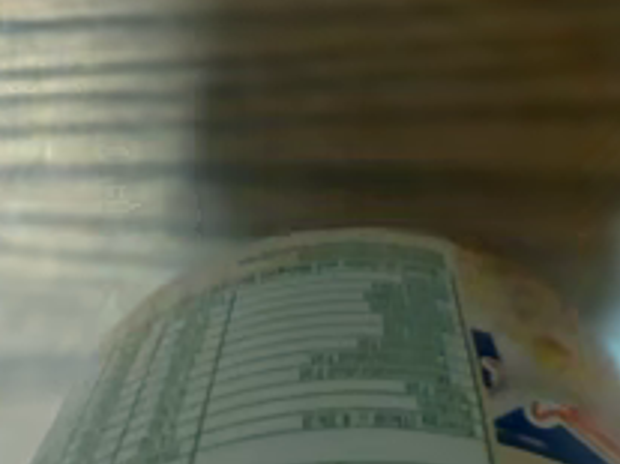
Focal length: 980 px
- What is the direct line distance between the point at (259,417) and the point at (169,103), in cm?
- 5.7 cm.
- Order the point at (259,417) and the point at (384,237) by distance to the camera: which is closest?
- The point at (259,417).
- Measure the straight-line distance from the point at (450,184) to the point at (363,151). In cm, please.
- 1.1 cm.
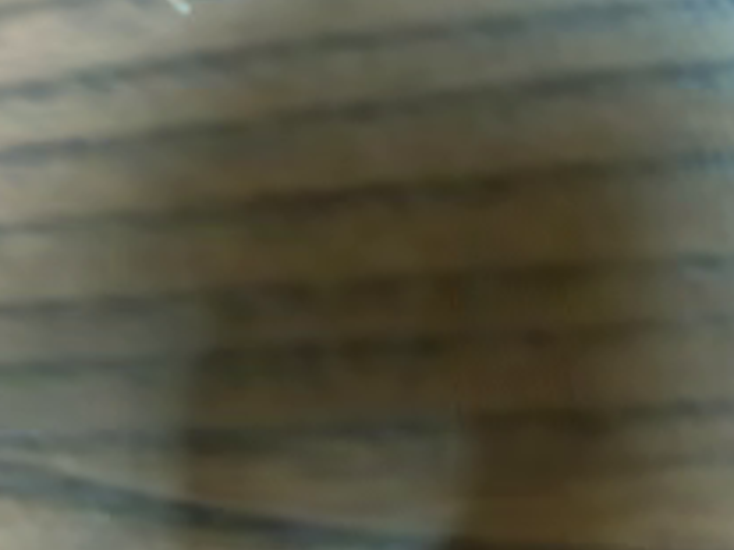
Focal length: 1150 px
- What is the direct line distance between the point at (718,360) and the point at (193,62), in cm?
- 5.7 cm.
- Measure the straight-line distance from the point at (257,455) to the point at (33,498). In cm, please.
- 2.4 cm.
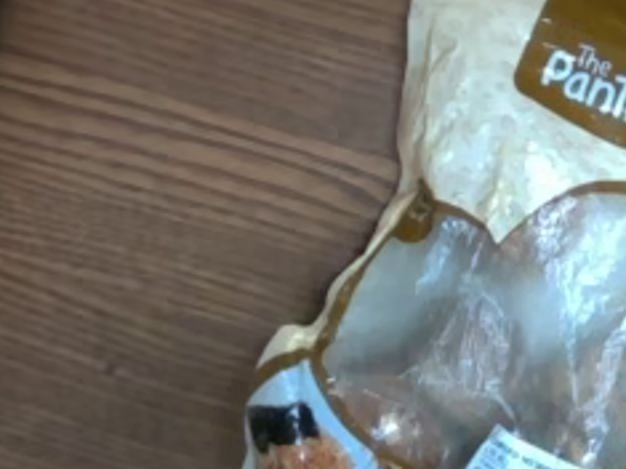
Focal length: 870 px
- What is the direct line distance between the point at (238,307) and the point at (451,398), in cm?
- 8.7 cm.
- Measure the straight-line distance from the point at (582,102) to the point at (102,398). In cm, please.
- 19.2 cm.
